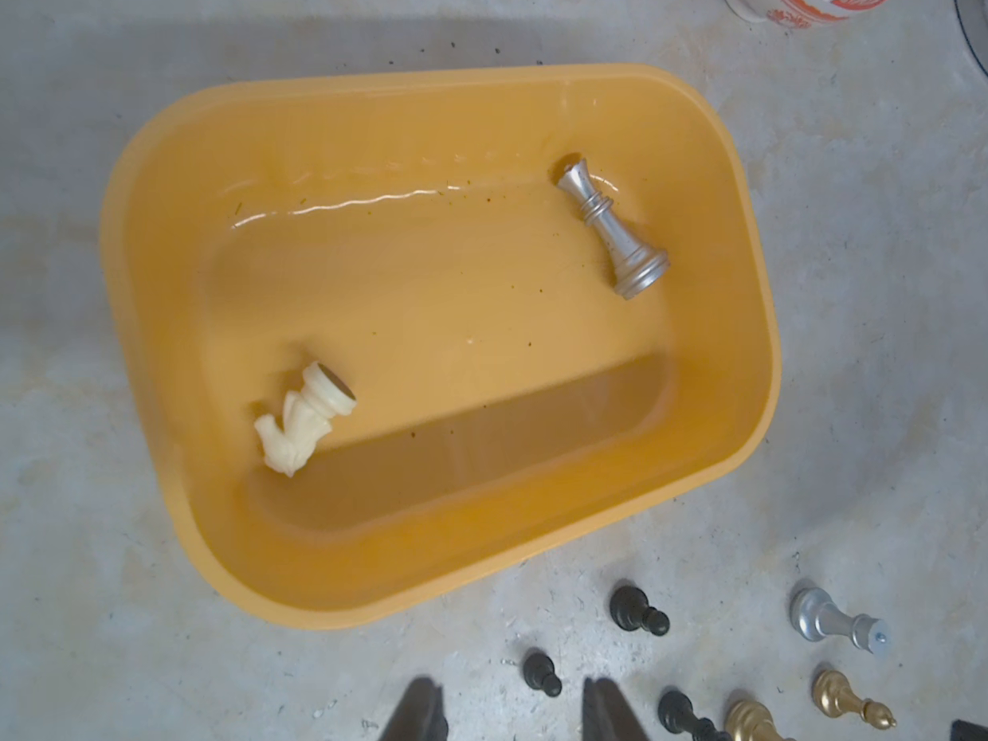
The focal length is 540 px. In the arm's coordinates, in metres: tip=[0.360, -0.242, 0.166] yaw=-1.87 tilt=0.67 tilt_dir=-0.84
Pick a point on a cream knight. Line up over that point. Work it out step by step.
Cream knight: pixel (303, 417)
Where the gripper would land: (386, 567)
Error right in the image ≈ -0.027 m
Error up in the image ≈ 0.050 m
Image right, in the arm's axes = (cos(yaw), sin(yaw)) = (cos(-1.87), sin(-1.87)) = (-0.295, -0.956)
Image up, in the arm's axes = (-sin(yaw), cos(yaw)) = (0.956, -0.295)
Move = error right × image right + error up × image up = -0.027 × (-0.295, -0.956) + 0.050 × (0.956, -0.295) = (0.056, 0.011) m
Target = tip + move = (0.360, -0.242) + (0.056, 0.011) = (0.416, -0.231) m
Length of the move = √(0.056² + 0.011²) = 0.057 m
Lined up before the move (within 0.02 m)? 0.057 ≥ 0.02, so no
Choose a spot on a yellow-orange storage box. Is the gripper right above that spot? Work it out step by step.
Yellow-orange storage box: pixel (122, 283)
Where the gripper would land: (386, 567)
Error right in the image ≈ -0.079 m
Error up in the image ≈ 0.083 m
Image right, in the arm's axes = (cos(yaw), sin(yaw)) = (cos(-1.87), sin(-1.87)) = (-0.295, -0.956)
Image up, in the arm's axes = (-sin(yaw), cos(yaw)) = (0.956, -0.295)
Move = error right × image right + error up × image up = -0.079 × (-0.295, -0.956) + 0.083 × (0.956, -0.295) = (0.103, 0.051) m
Target = tip + move = (0.360, -0.242) + (0.103, 0.051) = (0.463, -0.191) m
Length of the move = √(0.103² + 0.051²) = 0.115 m
Lined up (within 0.02 m)? 0.115 ≥ 0.02, so no
